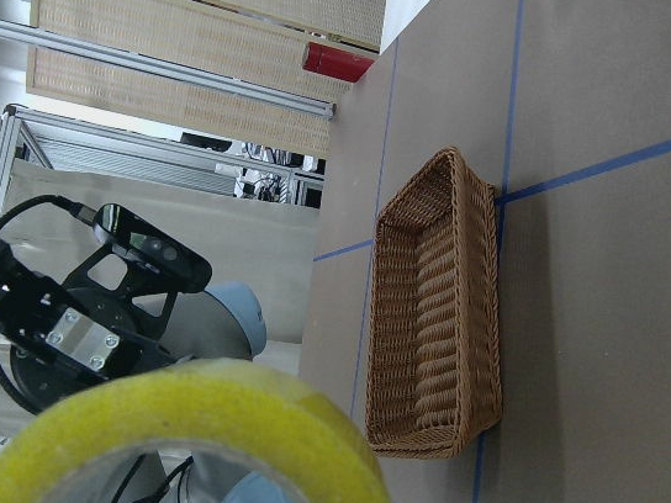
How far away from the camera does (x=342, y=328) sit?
1.121 meters

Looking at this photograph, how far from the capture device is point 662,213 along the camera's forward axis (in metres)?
0.447

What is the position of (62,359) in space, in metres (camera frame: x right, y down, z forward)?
(-0.161, 0.064, 0.331)

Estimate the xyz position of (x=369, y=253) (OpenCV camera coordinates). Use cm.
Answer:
(6.2, 0.4, 105.0)

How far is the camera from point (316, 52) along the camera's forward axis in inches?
51.38

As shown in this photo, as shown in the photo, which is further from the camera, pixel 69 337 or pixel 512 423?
pixel 512 423

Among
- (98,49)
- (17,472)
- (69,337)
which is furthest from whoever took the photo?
(98,49)

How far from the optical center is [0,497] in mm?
112

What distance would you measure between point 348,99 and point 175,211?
0.850 m

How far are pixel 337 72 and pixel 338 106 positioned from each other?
117 millimetres

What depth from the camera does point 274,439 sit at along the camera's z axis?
11.6cm

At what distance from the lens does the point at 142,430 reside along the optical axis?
0.372ft

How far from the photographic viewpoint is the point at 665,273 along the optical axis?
435mm

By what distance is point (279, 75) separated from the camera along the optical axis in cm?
189.5

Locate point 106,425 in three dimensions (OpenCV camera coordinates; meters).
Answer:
(-0.046, 0.035, 0.114)

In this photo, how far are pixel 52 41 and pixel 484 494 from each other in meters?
1.300

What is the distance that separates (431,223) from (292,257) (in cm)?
125.0

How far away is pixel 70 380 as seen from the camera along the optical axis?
1.156 ft

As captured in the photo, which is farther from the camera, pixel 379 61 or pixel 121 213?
pixel 379 61

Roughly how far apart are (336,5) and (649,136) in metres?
1.718

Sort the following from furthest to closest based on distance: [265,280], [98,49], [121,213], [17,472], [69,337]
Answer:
[265,280]
[98,49]
[121,213]
[69,337]
[17,472]

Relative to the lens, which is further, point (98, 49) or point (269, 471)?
point (98, 49)

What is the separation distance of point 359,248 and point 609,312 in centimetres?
65.4
